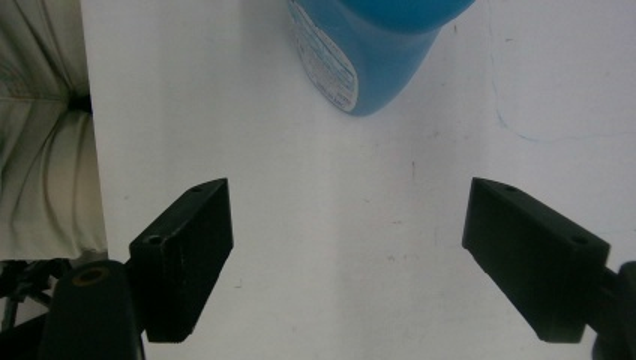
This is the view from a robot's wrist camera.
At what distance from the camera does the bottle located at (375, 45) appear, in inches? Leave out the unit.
3.9
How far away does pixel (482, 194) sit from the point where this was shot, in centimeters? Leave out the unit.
9.5
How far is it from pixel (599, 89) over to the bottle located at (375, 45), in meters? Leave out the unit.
0.227
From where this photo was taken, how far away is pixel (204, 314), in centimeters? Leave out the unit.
24.5
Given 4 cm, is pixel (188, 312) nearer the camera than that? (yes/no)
no
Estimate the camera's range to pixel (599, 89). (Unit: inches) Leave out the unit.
9.1
